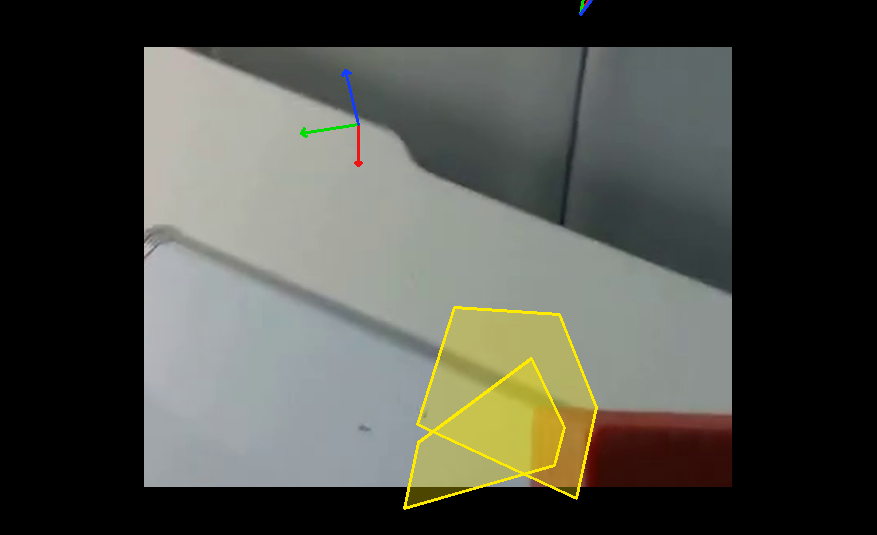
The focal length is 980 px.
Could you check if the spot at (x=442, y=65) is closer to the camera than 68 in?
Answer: yes
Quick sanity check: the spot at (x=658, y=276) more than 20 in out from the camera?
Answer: yes
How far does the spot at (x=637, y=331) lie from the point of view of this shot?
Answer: That's 28.6 in.
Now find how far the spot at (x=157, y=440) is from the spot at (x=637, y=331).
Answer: I'd say 13.8 in.
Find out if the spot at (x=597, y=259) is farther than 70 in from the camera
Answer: no
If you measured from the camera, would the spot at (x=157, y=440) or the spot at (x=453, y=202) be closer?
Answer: The spot at (x=157, y=440) is nearer the lens.
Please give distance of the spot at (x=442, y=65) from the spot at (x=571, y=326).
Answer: It's about 9.9 in.
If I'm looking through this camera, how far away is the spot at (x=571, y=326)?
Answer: 28.7 in or so.
